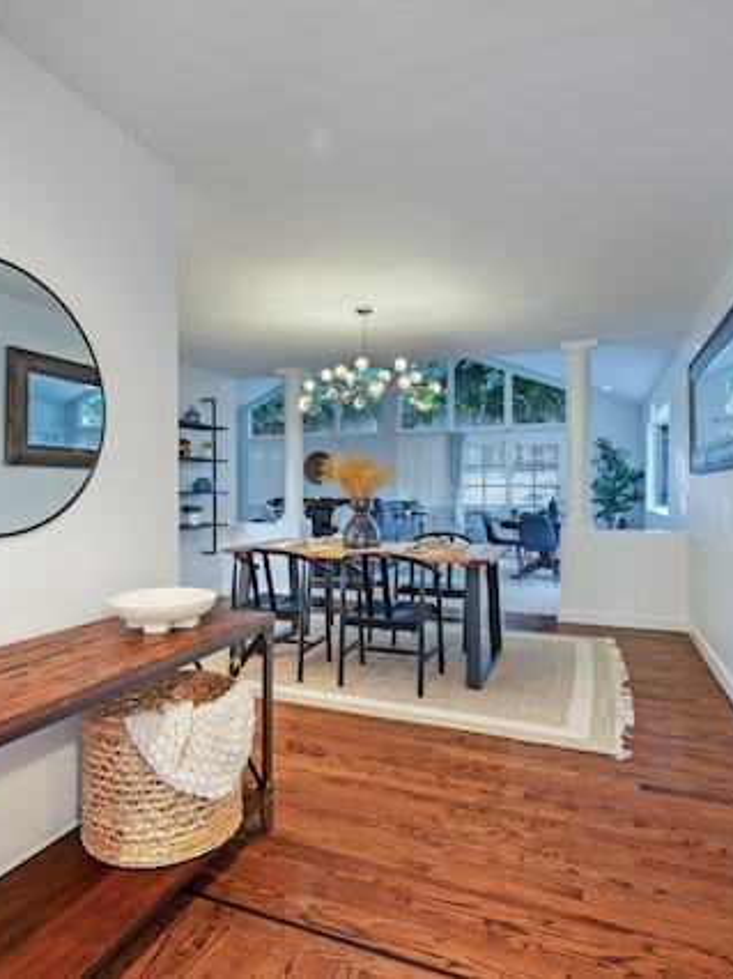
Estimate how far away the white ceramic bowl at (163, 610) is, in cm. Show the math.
Opposite edges: (108, 606), (217, 599)
True size ~ 31.8 cm
Size in the image = sqrt((217 - 108)**2 + (606 - 599)**2) = 109 px
Focal length ~ 600 px
Distance = focal length * true size / size in the image = 600 * 31.8 / 109 = 175.0 cm
